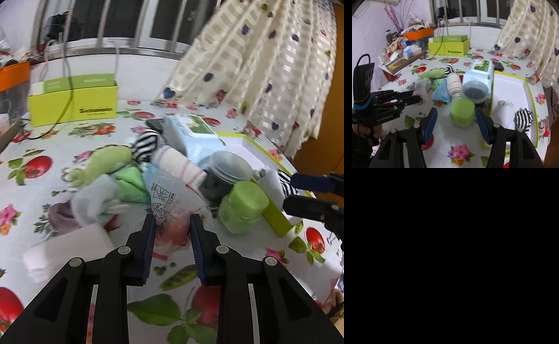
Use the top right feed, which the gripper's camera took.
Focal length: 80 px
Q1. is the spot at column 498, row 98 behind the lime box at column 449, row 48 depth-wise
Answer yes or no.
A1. no

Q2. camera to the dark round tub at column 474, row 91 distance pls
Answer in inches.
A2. The dark round tub at column 474, row 91 sits about 8.2 in away.

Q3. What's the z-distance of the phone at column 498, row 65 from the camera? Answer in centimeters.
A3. Roughly 39.4 cm.

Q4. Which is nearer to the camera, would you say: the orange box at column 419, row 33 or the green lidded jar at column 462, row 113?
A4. Closer: the green lidded jar

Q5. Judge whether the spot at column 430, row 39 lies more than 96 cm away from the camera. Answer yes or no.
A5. no

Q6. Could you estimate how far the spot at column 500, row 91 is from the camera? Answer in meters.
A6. It's about 0.271 m away.

